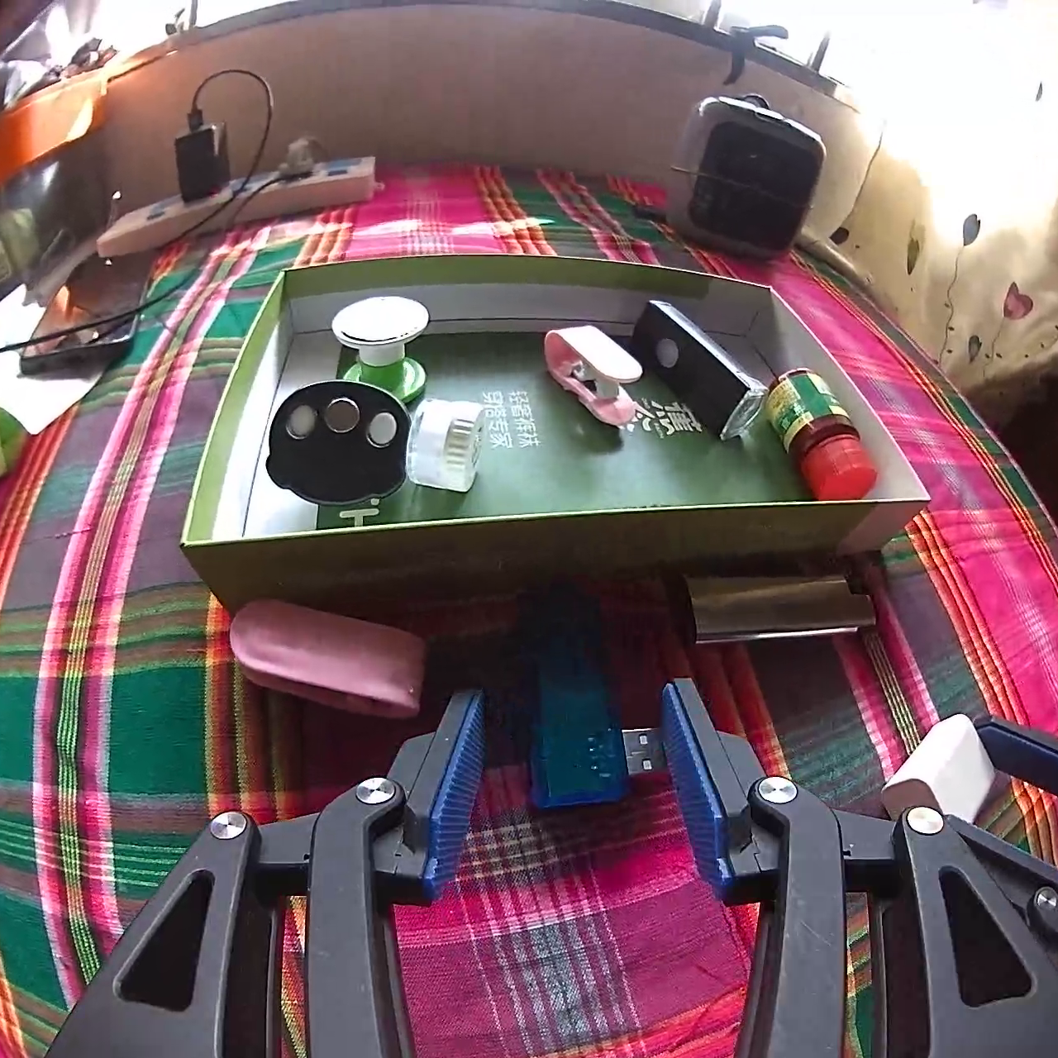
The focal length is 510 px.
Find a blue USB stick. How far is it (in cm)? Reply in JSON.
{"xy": [575, 728], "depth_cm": 11.9}
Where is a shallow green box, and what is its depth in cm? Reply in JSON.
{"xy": [443, 550], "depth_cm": 11.9}
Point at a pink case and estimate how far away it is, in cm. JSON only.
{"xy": [327, 658], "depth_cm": 10.3}
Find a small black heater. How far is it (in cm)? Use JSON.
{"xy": [753, 187], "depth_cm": 30.1}
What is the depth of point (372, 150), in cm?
36.8
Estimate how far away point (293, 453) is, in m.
0.14
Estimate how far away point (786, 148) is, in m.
0.27
